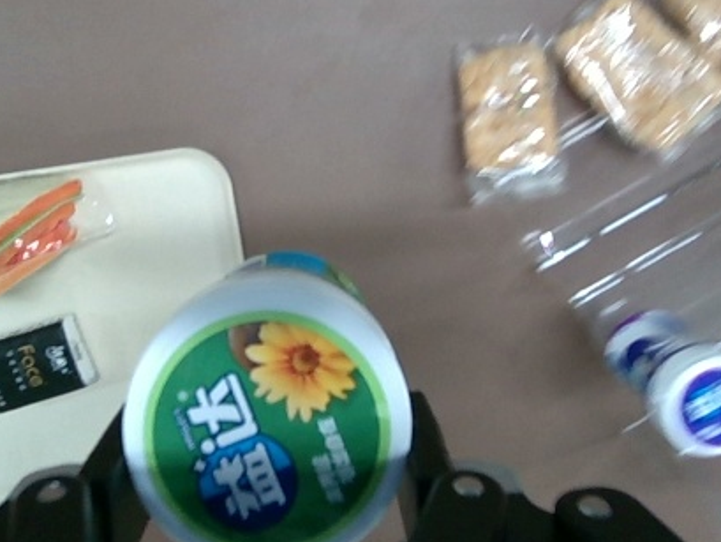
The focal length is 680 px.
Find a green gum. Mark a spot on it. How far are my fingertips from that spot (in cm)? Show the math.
Where the fingertips would meet: pixel (282, 418), depth: about 15.5 cm
Green gum: pixel (268, 415), depth: about 12.8 cm
Forward = object depth - fingertip depth = 12.8 - 15.5 = -2.7 cm
Right of the fingertips: about -0.1 cm
Down from the fingertips: about -1.0 cm
Straight-line distance = sqrt(forward^2 + right^2 + down^2) = sqrt((-2.7)^2 + (-0.1)^2 + (-1.0)^2) = 2.9 cm
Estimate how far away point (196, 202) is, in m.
0.511
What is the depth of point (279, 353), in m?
0.128
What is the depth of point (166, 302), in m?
0.521
